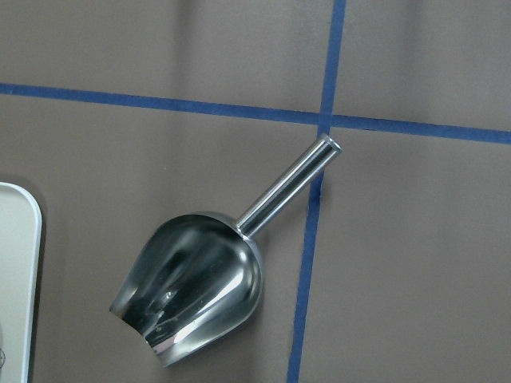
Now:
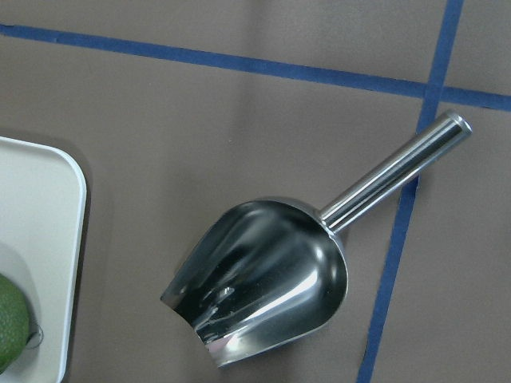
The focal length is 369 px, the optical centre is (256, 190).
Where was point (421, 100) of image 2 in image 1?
[316, 126]
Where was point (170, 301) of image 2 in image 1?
[118, 311]
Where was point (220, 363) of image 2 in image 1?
[167, 363]
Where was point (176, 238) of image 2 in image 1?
[123, 257]
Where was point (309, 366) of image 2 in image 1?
[246, 360]
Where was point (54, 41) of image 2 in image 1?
[10, 92]
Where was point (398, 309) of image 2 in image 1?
[316, 302]
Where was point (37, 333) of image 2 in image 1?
[0, 357]
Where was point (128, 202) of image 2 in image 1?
[79, 227]
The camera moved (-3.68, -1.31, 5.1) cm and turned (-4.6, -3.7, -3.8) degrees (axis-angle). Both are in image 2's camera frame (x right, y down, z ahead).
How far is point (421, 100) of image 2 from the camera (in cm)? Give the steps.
Same point in image 1: (316, 126)
Lens distortion: small
Without the rotation = (316, 126) rotated by (4.6, 3.7, 3.8) degrees = (347, 99)
Parallax in x = 347 - 421 = -74 px
Pixels from centre = 347 - 256 = 91 px
Depth = (focal length × move right - pixels from centre × move ahead) / parallax = (369 × (-3.68) - 91 × 5.1) / (-74) = (-1357.92 - 464.1) / (-74) = -1822.02 / (-74) = 24.6 cm
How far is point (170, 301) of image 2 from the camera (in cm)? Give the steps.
Same point in image 1: (118, 311)
Lens distortion: small
Without the rotation = (118, 311) rotated by (4.6, 3.7, 3.8) degrees = (141, 269)
Parallax in y = 269 - 301 = -32 px
Pixels from centre = 269 - 190 = 79 px
Depth = (focal length × move down - pixels from centre × move ahead) / parallax = (369 × (-1.31) - 79 × 5.1) / (-32) = (-483.39 - 402.9) / (-32) = -886.29 / (-32) = 27.7 cm
